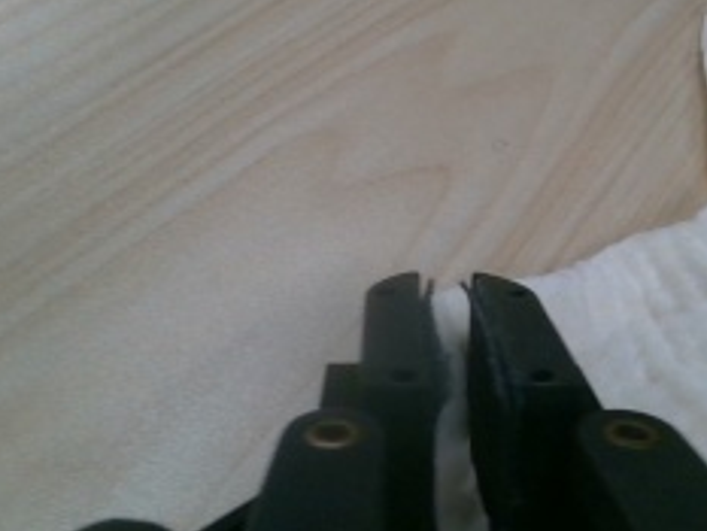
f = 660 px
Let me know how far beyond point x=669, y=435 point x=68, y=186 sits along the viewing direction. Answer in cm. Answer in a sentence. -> The range offset of point x=68, y=186 beyond point x=669, y=435 is 5.3 centimeters.
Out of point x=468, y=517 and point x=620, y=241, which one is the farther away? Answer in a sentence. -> Ranking point x=468, y=517 and point x=620, y=241 by depth, the farther comes out as point x=620, y=241.
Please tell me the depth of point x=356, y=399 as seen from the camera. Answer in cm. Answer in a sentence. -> From the look of it, point x=356, y=399 is 7.9 centimeters from the camera.
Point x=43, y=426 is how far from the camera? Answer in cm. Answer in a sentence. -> From where the picture was taken, point x=43, y=426 is about 10.0 centimeters away.
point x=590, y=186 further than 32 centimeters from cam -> No.
